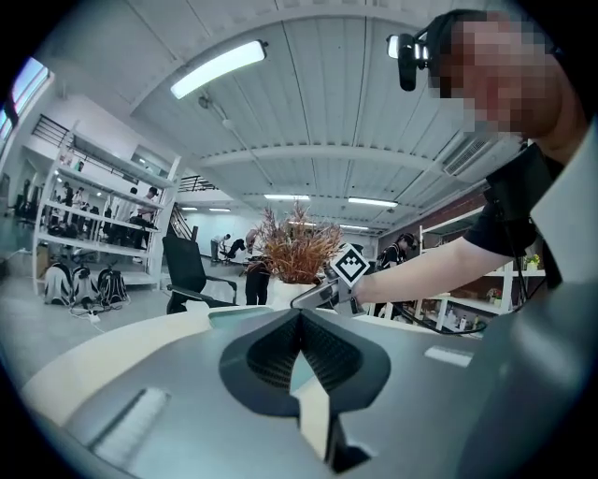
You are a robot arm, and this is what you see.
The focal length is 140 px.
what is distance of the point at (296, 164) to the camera ~281 cm
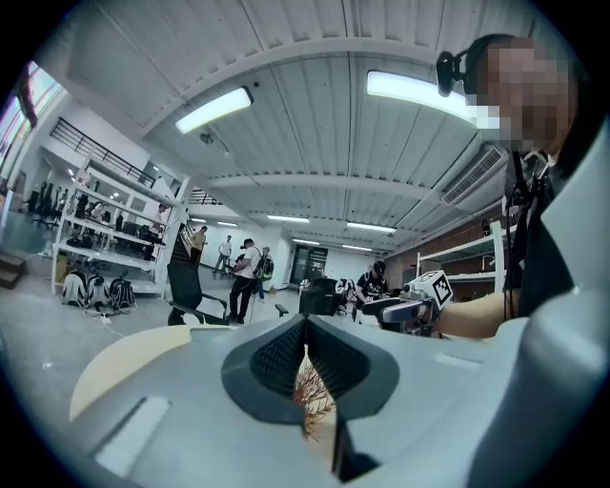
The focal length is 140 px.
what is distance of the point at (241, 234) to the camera ~483 cm
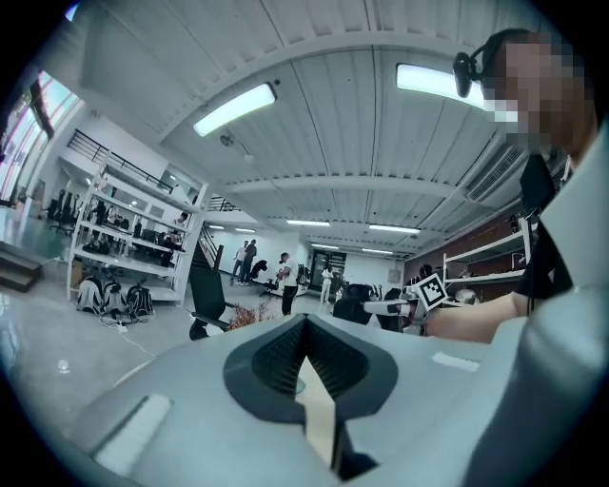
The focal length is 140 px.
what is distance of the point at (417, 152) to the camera ~143 cm
